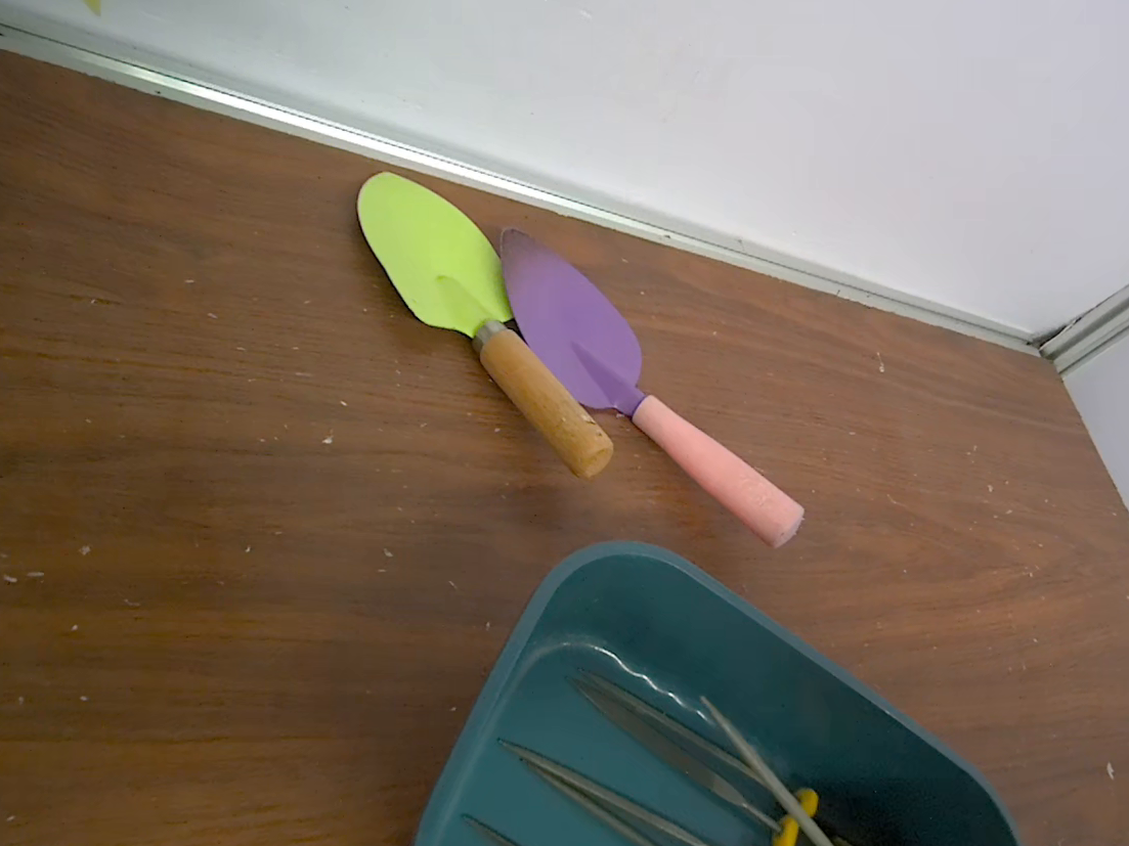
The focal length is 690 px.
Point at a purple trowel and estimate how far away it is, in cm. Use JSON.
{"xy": [580, 336], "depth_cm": 38.2}
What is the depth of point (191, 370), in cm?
27.9
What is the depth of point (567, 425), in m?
0.316
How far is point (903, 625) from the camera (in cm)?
42.8
